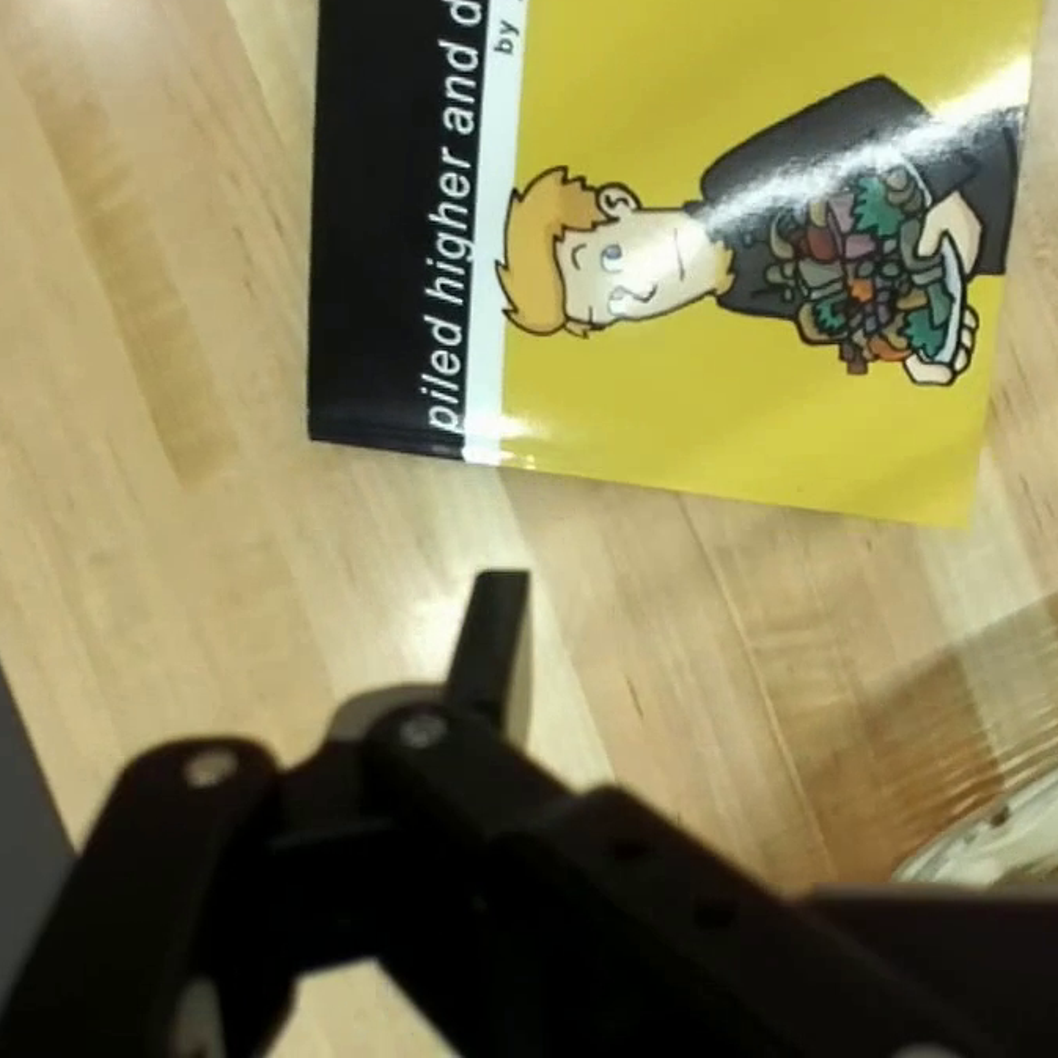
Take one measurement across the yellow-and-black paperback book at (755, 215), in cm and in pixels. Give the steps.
Real span ≈ 19.1 cm
Opposite edges: (312, 198), (1010, 226)
Span in the image = √((1010 - 312)² + (226 - 198)²) = 699 px
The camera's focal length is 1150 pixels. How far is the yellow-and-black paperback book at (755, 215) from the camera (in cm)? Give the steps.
Depth = focal length · real span / span in the image = 1150 · 19.1 / 699 = 31.4 cm
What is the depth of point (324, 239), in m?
0.33
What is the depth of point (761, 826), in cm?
33.5
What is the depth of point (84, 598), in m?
0.39
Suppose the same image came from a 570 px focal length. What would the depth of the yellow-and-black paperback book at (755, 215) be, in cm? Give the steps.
Depth = focal length · real span / span in the image = 570 · 19.1 / 699 = 15.6 cm
